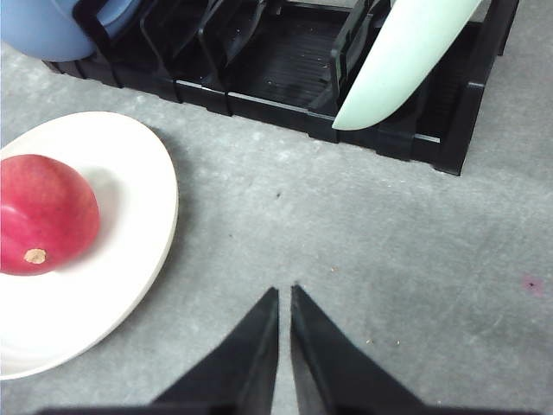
Input: Is the distance from the camera to the point at (35, 270) smaller than the distance from the camera to the point at (300, 33)?
Output: yes
Input: Say the depth of the point at (429, 346). Give it in cm.
Output: 20.6 cm
Input: Compared with the point at (114, 184), is the point at (437, 93) closer to the camera?
Output: yes
Input: depth of the point at (183, 60)
Give it in cm.
Output: 31.8 cm
